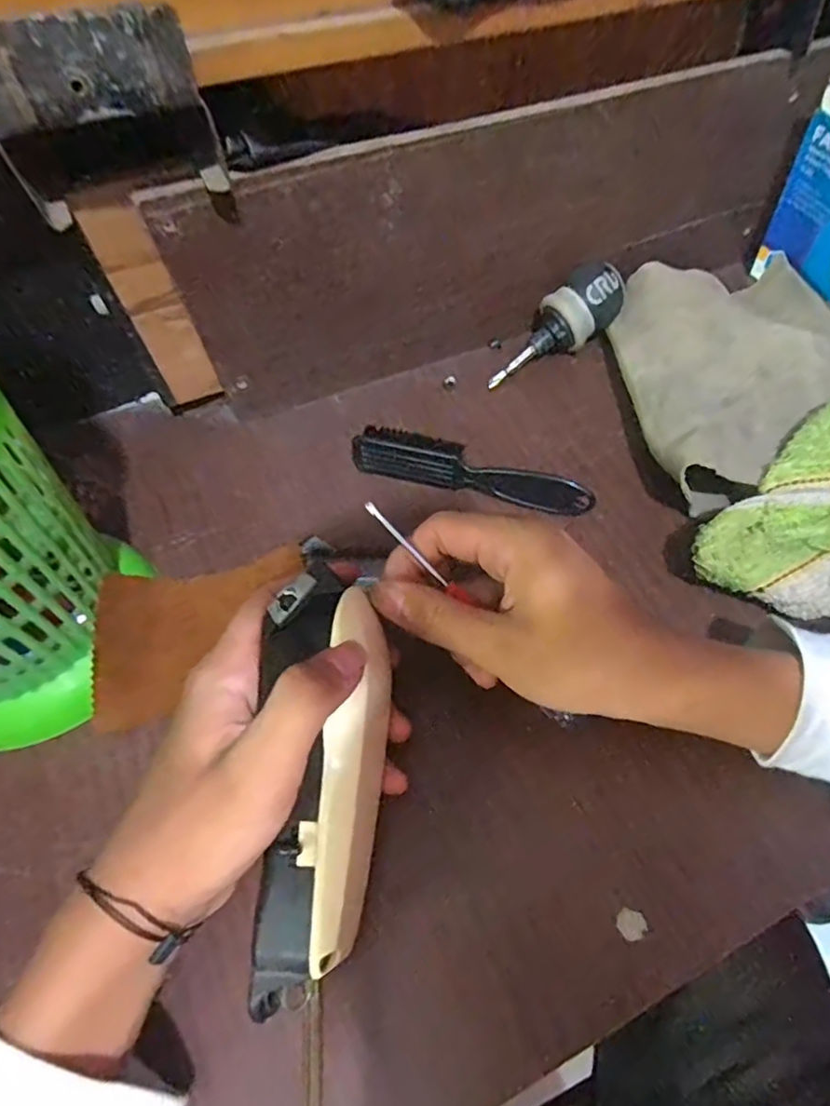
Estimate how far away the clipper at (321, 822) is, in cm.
22.5
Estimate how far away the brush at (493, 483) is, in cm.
34.6
